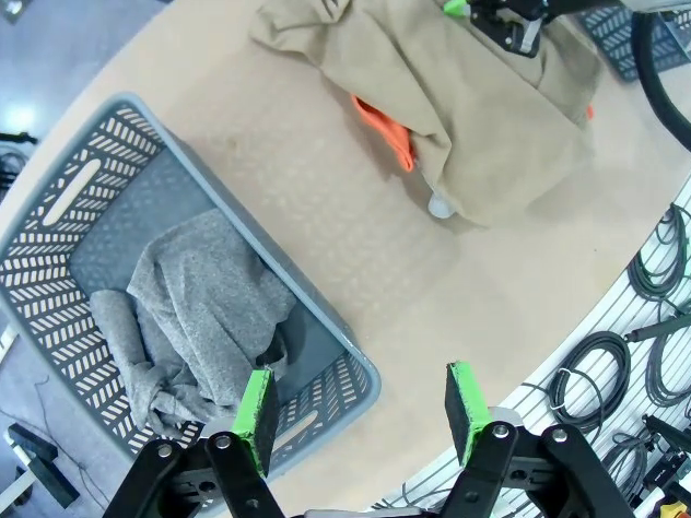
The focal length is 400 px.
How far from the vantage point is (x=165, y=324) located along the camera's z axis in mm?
303

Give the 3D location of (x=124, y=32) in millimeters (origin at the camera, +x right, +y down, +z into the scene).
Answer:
(-832, -852, 1148)

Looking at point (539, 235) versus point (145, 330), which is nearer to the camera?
point (145, 330)

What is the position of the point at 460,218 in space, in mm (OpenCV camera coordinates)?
(117, -42, 391)

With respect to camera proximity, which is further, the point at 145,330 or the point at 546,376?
the point at 546,376

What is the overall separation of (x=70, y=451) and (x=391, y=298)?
1781mm

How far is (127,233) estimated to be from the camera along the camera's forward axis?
37.4 centimetres

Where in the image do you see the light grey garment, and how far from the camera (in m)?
(206, 315), 0.302 m

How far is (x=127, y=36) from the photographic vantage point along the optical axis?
1.150 m

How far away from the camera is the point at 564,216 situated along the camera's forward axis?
395 mm

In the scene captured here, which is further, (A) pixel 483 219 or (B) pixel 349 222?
(B) pixel 349 222

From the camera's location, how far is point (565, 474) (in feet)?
0.259

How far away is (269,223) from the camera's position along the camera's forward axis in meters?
0.384

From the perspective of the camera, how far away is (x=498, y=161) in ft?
1.051

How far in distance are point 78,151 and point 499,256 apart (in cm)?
40.8

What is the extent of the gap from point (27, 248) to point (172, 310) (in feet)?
0.551

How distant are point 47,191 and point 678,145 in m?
0.730

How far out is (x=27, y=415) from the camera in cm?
129.0
